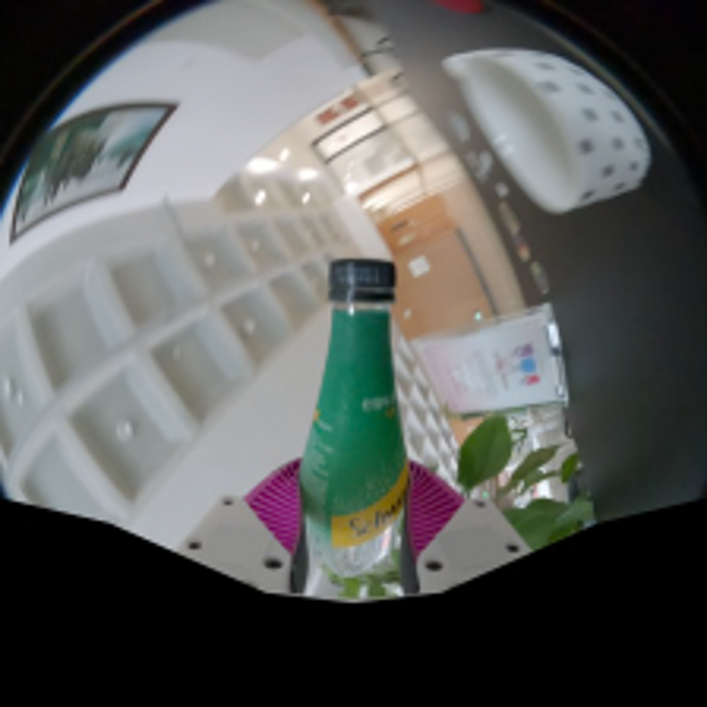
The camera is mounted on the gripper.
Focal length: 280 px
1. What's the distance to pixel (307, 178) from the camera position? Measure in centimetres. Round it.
630 cm.
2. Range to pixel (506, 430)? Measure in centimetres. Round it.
72 cm.
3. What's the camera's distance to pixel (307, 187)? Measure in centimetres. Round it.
650 cm.
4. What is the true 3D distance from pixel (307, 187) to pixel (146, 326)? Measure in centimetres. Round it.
616 cm.
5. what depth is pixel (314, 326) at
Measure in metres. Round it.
4.35 m.
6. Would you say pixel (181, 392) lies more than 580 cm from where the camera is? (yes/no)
No.
